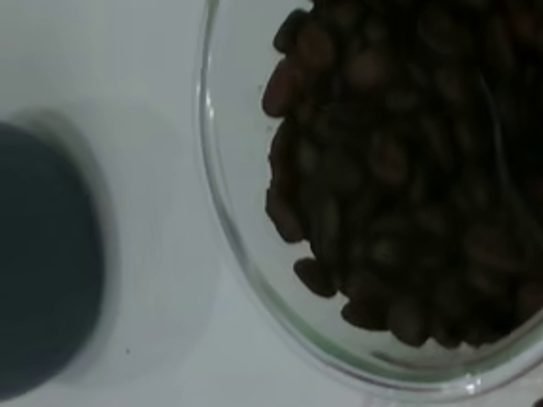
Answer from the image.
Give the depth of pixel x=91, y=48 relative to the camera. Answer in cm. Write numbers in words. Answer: thirty-six centimetres
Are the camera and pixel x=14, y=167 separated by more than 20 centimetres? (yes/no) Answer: yes
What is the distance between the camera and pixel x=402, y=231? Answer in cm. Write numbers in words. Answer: nineteen centimetres
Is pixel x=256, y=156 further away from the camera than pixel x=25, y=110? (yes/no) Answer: no
